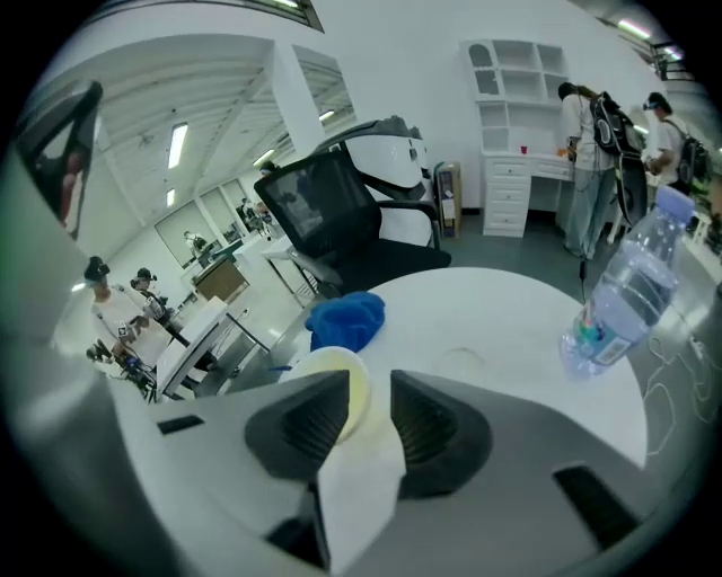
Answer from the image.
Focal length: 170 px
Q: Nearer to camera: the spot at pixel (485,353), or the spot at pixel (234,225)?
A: The spot at pixel (485,353)
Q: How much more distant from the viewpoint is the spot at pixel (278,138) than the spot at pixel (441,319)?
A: Approximately 307.5 cm
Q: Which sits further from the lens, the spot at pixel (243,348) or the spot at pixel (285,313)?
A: The spot at pixel (285,313)
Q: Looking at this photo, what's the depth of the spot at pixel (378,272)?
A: Approximately 71.8 cm
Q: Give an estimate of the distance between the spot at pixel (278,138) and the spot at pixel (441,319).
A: Approximately 561.1 cm
